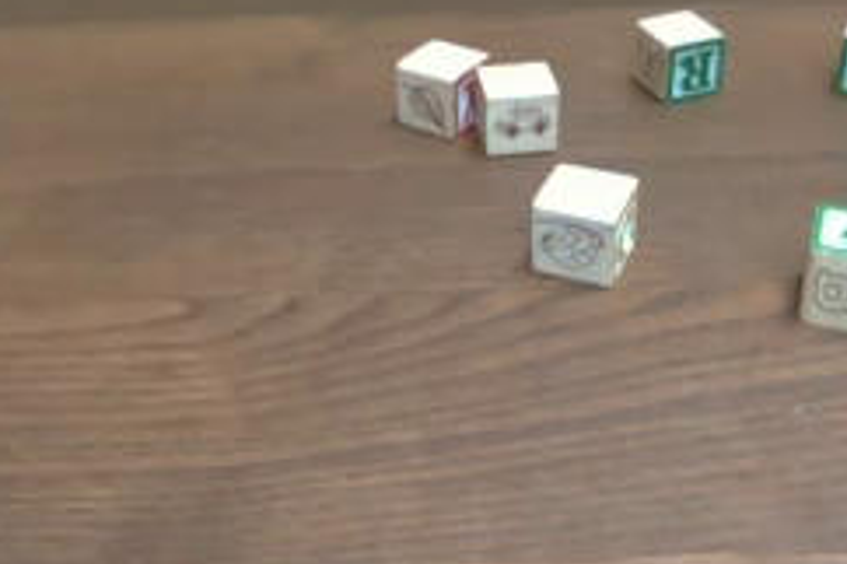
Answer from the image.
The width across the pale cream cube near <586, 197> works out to 3.5 centimeters.
